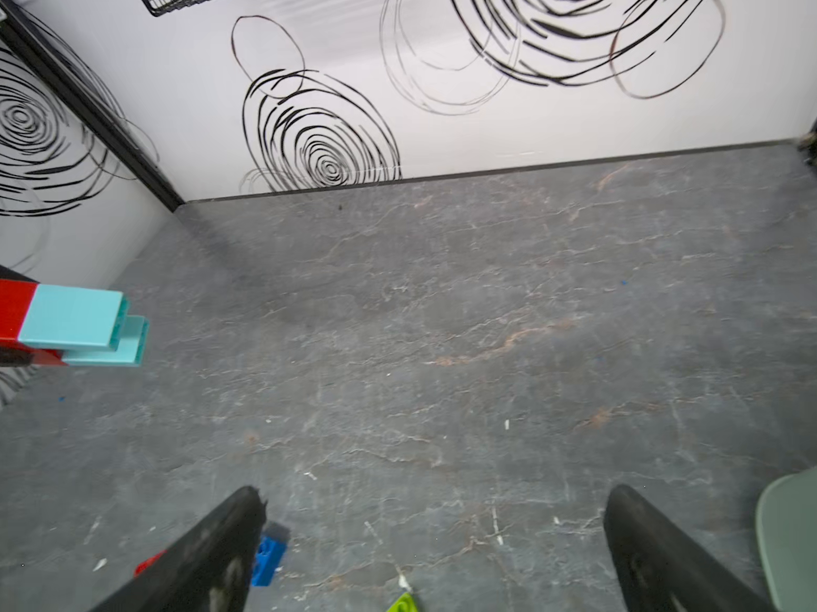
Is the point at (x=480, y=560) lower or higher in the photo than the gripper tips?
lower

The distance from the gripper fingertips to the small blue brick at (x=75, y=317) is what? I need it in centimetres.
23.4

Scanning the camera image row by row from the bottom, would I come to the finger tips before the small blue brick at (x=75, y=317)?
yes

